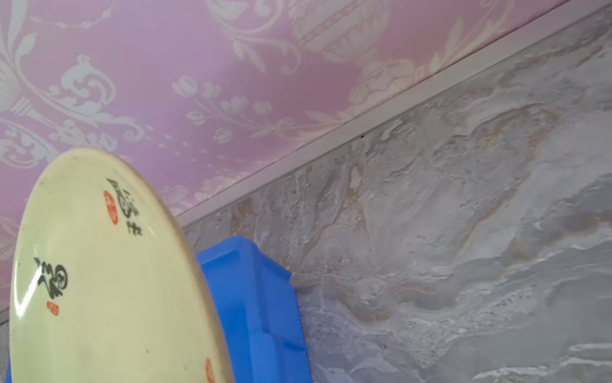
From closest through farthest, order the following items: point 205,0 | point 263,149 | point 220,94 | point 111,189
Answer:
point 111,189
point 205,0
point 220,94
point 263,149

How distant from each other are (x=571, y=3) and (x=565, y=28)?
2.6 cm

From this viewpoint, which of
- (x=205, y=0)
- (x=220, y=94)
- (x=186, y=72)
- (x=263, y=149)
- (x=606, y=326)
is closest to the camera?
(x=606, y=326)

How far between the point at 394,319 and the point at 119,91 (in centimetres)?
30.5

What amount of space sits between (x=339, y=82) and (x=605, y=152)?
0.21 m

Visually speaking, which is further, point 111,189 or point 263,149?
point 263,149

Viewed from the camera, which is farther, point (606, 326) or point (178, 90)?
point (178, 90)

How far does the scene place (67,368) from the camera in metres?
0.14

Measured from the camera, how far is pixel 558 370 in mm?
268

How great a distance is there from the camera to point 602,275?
0.28 metres

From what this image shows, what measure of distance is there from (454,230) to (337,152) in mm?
135

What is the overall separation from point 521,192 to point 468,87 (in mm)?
103

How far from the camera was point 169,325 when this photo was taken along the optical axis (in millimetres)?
109

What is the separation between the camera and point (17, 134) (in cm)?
34.2

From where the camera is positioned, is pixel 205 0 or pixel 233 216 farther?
pixel 233 216

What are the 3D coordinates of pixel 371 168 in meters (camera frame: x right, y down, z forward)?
(0.058, -0.020, 0.386)

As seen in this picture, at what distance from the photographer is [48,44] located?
28.3 cm

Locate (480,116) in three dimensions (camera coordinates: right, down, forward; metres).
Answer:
(0.140, -0.057, 0.359)

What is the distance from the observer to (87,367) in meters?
0.14

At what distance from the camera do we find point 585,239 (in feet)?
0.96

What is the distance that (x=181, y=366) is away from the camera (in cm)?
10.6

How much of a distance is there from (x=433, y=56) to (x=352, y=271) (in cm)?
20.5

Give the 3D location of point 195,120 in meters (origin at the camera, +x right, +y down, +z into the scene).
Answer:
(-0.117, -0.069, 0.386)
